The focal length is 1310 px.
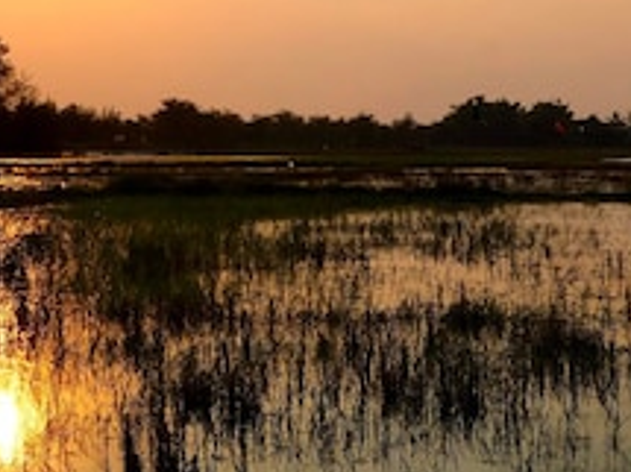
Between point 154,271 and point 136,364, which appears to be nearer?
point 136,364

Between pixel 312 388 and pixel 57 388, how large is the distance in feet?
8.63

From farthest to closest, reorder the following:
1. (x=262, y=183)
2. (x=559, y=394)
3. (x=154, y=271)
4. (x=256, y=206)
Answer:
(x=262, y=183) → (x=256, y=206) → (x=154, y=271) → (x=559, y=394)

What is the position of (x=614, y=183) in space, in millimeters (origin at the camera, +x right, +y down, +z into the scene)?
(12256, -2123, 52848)

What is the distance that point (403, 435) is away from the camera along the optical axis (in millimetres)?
11452

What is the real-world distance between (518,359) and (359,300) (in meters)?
5.23

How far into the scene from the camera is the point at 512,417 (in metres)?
11.9

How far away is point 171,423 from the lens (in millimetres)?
11960

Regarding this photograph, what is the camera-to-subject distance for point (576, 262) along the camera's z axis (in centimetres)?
2445

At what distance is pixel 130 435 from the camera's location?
11.2 m

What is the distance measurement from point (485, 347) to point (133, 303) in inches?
238

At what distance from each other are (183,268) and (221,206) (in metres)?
15.8

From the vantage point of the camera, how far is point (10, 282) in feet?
72.5

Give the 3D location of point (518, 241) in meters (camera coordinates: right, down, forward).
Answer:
(4.45, 0.14, 28.60)

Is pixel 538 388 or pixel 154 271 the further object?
pixel 154 271

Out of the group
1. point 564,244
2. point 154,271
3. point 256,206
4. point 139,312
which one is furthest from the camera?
point 256,206

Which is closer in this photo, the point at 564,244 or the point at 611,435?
the point at 611,435

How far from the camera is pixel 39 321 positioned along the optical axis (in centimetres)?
1807

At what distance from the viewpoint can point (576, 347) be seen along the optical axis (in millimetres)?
14994

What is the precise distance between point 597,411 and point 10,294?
1120 centimetres

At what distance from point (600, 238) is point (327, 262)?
754 cm

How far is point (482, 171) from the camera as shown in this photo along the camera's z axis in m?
64.3

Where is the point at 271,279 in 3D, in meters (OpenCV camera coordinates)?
(-0.71, 0.72, 22.05)
